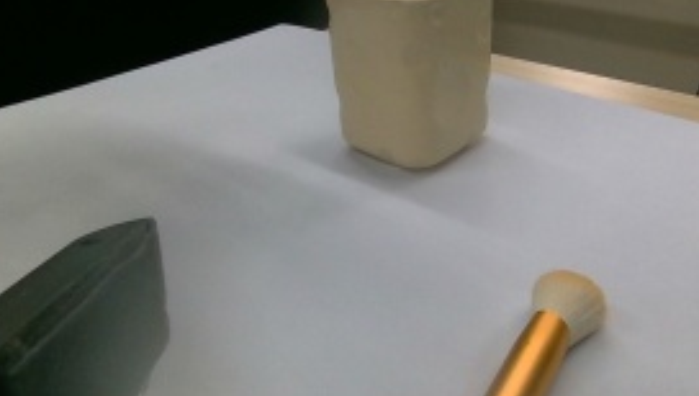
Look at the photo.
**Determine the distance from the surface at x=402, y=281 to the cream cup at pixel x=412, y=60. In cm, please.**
12.4

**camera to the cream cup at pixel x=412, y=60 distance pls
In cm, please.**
30.8

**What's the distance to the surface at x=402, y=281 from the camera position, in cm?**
26.5

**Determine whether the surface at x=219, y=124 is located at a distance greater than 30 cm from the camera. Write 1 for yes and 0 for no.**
1

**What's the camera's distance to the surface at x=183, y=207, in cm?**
34.4

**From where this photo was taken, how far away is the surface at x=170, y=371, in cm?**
23.2

